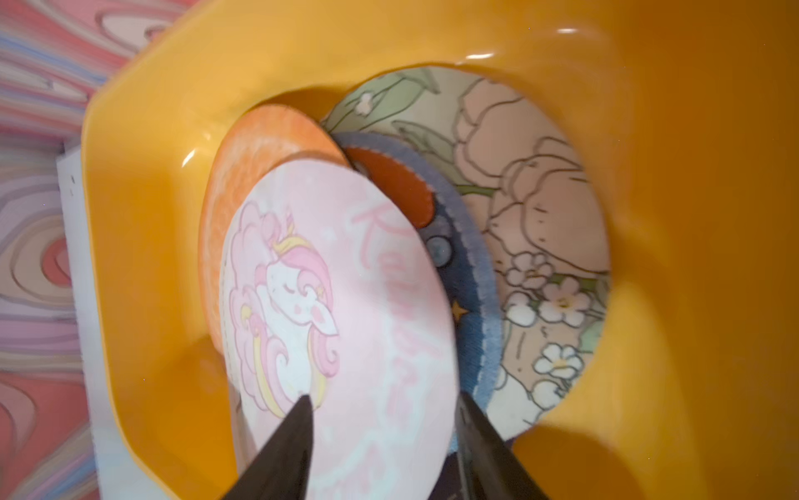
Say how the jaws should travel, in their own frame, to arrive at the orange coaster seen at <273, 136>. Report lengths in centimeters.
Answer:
7.5 to the left, 6.9 up, 12.4 forward
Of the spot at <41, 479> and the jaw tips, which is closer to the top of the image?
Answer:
the jaw tips
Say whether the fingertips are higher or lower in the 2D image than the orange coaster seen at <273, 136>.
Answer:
lower
